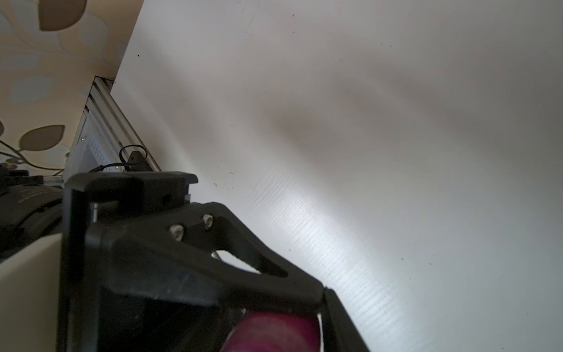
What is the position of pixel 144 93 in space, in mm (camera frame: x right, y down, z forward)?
(-246, -137, 391)

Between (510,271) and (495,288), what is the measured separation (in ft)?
0.059

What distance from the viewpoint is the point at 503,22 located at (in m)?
0.193

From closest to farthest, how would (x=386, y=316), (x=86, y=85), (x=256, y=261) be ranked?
(x=256, y=261)
(x=386, y=316)
(x=86, y=85)

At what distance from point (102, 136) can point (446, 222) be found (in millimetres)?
590

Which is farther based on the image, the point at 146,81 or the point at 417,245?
the point at 146,81

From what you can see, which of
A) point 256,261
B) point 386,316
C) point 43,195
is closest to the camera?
point 256,261

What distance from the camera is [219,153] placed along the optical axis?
0.321m

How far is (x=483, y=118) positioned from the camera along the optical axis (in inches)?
7.87

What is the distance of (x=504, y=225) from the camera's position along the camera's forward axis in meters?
0.197

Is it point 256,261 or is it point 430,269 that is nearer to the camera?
point 256,261

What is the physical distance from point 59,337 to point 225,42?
12.69 inches

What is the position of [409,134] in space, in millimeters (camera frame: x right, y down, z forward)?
(122, -37, 222)

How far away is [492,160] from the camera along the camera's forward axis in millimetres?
198

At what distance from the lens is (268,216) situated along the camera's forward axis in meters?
0.290

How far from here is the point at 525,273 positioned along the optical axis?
0.192m

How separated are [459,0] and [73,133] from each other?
73.0 cm

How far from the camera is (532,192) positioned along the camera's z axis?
0.189 m

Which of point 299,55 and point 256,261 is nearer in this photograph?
point 256,261

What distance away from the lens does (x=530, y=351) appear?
0.193 m

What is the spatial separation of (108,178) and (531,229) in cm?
29.7

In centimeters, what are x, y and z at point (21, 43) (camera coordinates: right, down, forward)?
(-44.6, -21.1, 36.5)

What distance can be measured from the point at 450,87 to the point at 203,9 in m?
0.327
